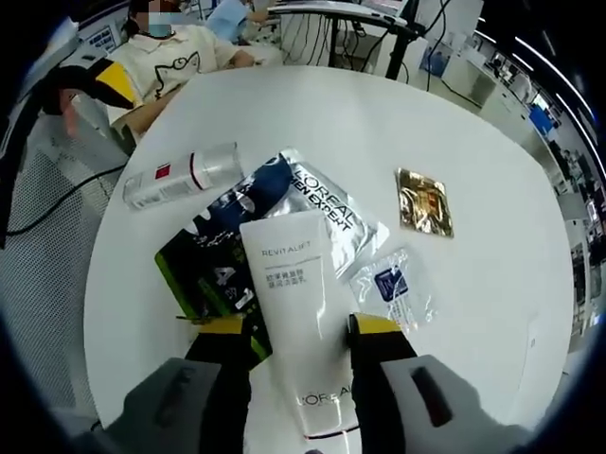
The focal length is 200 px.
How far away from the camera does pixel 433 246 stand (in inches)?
5.94

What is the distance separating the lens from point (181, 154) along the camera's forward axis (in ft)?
0.609

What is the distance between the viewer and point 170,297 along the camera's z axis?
0.418 ft

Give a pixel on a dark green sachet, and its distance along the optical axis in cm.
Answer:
(204, 275), 13.3 cm

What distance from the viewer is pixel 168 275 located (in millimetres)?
132

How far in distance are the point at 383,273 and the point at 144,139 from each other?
0.336 metres

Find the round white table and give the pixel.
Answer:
[473, 124]

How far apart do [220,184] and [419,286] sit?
191mm

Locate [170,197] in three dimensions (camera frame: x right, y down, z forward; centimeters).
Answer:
(-11.9, -2.8, 15.6)

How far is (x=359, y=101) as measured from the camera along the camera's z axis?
0.233 metres

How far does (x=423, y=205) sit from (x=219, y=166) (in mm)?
189

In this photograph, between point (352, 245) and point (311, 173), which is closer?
point (352, 245)

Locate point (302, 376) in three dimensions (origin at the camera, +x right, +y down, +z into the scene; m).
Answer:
(0.001, 0.097, 0.103)

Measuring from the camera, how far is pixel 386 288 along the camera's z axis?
0.443 ft

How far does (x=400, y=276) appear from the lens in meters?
0.139

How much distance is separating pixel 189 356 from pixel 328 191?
0.151 m

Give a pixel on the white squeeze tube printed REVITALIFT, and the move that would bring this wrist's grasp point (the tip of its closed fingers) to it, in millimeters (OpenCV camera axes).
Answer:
(289,312), offset (-18, -1, -8)

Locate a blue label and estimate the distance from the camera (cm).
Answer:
(392,286), 13.6 cm

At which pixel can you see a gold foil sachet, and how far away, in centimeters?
(423, 201), 16.8 centimeters

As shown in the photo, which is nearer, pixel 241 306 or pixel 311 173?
pixel 241 306

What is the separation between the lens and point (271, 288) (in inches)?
4.86

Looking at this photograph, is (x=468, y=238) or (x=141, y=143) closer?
(x=468, y=238)
